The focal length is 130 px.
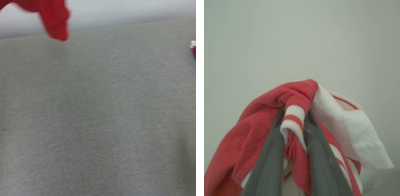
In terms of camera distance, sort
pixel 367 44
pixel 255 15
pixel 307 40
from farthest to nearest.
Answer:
1. pixel 367 44
2. pixel 307 40
3. pixel 255 15

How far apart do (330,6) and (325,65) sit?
0.677 ft

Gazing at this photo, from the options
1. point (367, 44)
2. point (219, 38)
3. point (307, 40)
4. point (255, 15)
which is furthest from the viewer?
point (367, 44)

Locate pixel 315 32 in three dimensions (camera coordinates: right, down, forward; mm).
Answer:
(46, -226, 469)

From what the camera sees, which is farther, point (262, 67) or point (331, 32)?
point (331, 32)

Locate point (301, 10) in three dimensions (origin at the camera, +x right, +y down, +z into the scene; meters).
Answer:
(-0.004, -0.286, 0.442)

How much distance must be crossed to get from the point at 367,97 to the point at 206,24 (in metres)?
0.624

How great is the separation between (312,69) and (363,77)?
0.234 metres

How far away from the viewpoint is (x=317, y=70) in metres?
0.487

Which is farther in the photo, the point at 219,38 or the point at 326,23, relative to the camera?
the point at 326,23

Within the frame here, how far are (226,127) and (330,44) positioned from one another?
0.450 metres

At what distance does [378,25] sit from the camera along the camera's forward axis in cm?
57.7

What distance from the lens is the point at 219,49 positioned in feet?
1.136

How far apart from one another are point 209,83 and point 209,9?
20.0cm

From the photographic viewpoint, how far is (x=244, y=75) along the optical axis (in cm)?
38.1

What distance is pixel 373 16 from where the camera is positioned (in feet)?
1.847

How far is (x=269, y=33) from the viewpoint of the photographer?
0.401 m

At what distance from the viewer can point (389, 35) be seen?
0.604 m

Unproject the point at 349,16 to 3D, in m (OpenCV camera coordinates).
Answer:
(0.176, -0.307, 0.518)

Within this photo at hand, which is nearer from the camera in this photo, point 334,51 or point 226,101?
point 226,101

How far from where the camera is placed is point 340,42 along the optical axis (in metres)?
0.512

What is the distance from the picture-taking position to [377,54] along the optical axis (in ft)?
1.917

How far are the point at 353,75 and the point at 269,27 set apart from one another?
1.188 feet
